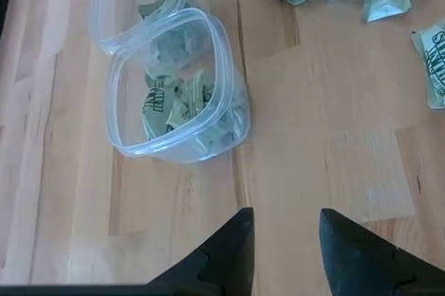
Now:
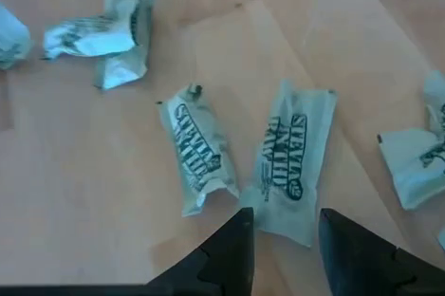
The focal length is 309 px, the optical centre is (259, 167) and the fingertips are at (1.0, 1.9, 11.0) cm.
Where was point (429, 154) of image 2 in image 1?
out of view
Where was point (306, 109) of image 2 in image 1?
out of view
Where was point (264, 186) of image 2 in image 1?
out of view
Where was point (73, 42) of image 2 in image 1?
out of view
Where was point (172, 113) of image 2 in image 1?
[427, 38]
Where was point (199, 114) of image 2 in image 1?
out of view
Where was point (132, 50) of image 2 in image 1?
out of view
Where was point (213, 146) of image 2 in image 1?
out of view
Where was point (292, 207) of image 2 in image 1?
out of view
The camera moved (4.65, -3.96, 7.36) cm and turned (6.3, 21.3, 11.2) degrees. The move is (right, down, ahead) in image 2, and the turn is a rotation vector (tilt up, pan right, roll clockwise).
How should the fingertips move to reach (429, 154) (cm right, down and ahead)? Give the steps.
Match in image 1: out of view, so can't triangulate
Depth ≈ 10.5 cm
Right of the camera = (x - centre x) · depth / focal length = (429 - 259) · 10.5 / 309 = 5.8 cm
Down from the camera = (y - centre y) · depth / focal length = (154 - 167) · 10.5 / 309 = -0.4 cm
Offset = (right, down, depth) - fingertips = (5.8, -0.4, 10.5) - (1.0, 1.9, 11.0) = (4.8, -2.3, -0.5) cm
Is that point where the fingertips would close? no
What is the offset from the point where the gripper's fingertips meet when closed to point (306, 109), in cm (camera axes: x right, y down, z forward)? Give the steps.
Match in image 1: out of view, so can't triangulate
Depth ≈ 11.8 cm
Right of the camera = (x - centre x) · depth / focal length = (306 - 259) · 11.8 / 309 = 1.8 cm
Down from the camera = (y - centre y) · depth / focal length = (109 - 167) · 11.8 / 309 = -2.2 cm
Offset = (right, down, depth) - fingertips = (1.8, -2.2, 11.8) - (1.0, 1.9, 11.0) = (0.8, -4.1, 0.8) cm
Is that point where the fingertips would close? no
